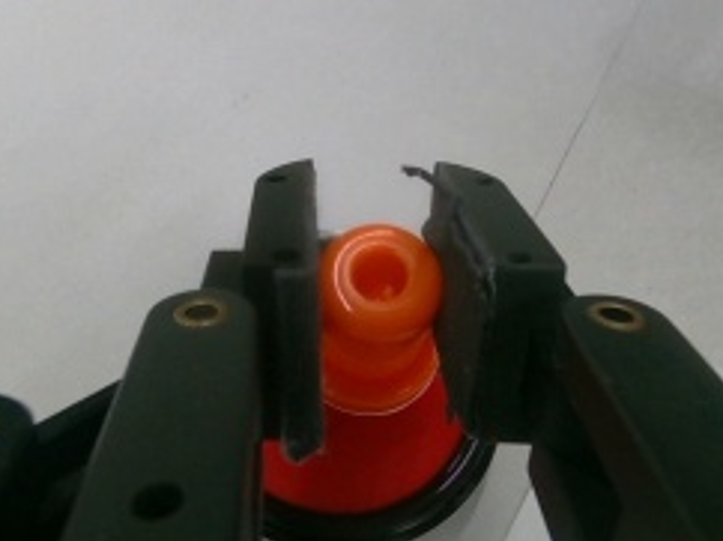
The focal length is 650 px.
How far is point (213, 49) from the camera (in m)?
0.19
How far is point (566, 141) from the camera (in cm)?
18.5
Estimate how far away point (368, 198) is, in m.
0.17
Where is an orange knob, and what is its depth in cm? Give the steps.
Location: (377, 264)
Endpoints: (380, 225), (380, 413)
Apparent span = 413 − 225 = 188 px
Actual span ≈ 3.1 cm
Depth = focal length × actual span ÷ apparent span = 650 × 3.1 ÷ 188 = 10.7 cm
